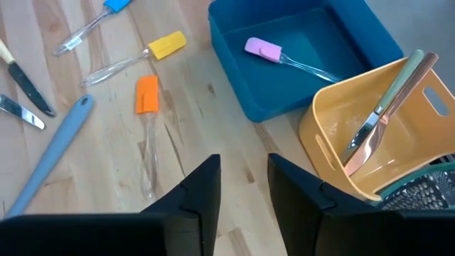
1. What forward advance puts the fingertips level with the pale green handle at pixel x=416, y=57?
[A] 1 inch
[B] 9 inches
[C] 5 inches
[D] 2 inches
[B]
2. Distance and direction, both horizontal and vertical, from the gripper's aim to the pale green handle at pixel x=416, y=57?
[A] left: 10 inches / up: 1 inch
[B] right: 10 inches / up: 1 inch
[C] right: 10 inches / down: 1 inch
[D] left: 10 inches / down: 1 inch
[B]
3. Is the utensil at pixel x=75, y=119 less than 7.7 inches from where the fingers end?
[A] No
[B] Yes
[A]
4. Side offset from my fingertips to the knife at pixel x=33, y=94?
[A] right: 11 inches
[B] left: 11 inches
[B]
5. How far must you still advance to be level with the knife at pixel x=33, y=94?
[A] 9 inches
[B] 18 inches
[C] 13 inches
[A]
